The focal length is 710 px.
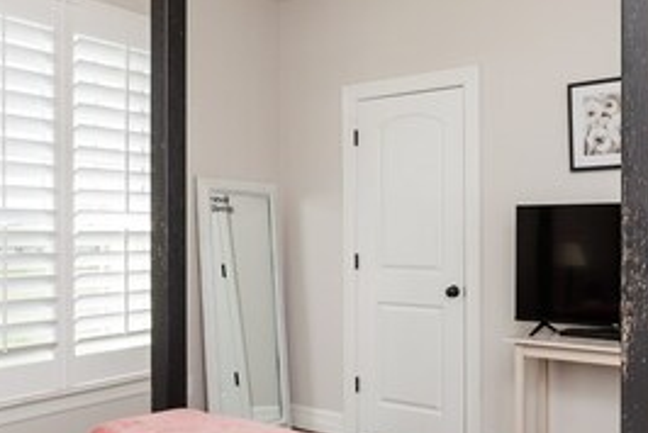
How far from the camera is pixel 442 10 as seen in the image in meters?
3.95

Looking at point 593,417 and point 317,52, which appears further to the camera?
point 317,52

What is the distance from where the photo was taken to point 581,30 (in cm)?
344

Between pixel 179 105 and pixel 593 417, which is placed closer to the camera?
pixel 179 105

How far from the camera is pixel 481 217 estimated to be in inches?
147

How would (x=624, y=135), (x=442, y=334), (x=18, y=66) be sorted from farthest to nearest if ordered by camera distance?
(x=442, y=334) → (x=18, y=66) → (x=624, y=135)

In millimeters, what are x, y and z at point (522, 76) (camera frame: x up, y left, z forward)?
(718, -1032, 3625)

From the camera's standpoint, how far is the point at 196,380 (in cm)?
400

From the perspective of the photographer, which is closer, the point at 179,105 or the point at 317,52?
the point at 179,105

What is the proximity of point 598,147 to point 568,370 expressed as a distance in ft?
3.64

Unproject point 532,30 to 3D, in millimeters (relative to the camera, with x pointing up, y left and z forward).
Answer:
(950, -1076, 3606)

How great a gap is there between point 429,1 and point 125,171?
74.7 inches

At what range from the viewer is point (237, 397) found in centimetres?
412

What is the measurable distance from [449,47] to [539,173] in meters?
0.90

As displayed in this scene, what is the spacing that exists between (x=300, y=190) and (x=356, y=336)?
1.00 metres

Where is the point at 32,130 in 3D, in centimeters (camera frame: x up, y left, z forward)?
(37, 126, 324)

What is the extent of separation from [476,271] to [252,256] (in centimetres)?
139

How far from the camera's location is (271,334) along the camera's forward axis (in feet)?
14.4

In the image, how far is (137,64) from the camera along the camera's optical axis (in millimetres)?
3729

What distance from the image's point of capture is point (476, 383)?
3724 millimetres

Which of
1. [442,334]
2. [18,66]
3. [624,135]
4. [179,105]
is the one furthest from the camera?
[442,334]

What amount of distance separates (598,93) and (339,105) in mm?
1592

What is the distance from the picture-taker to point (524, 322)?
3.56 meters
